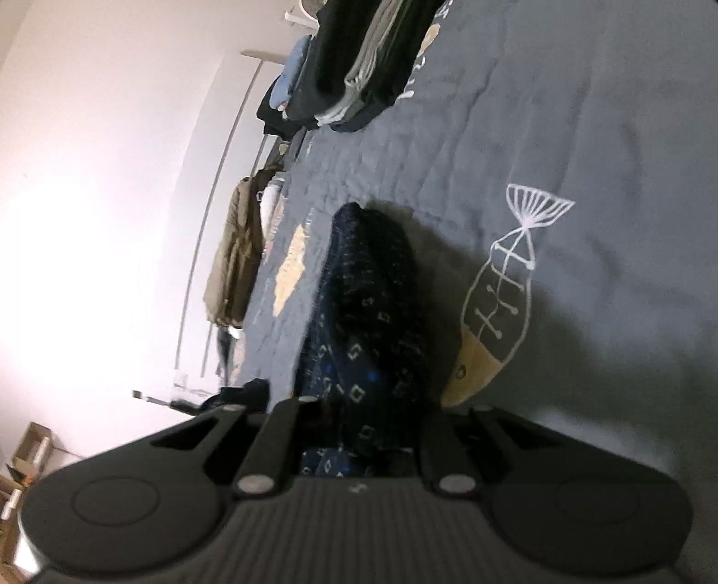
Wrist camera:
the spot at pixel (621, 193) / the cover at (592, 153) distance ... 3.0 cm
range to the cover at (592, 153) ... 13.1 cm
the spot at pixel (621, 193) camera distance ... 11.4 cm
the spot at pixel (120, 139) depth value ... 132.4 cm
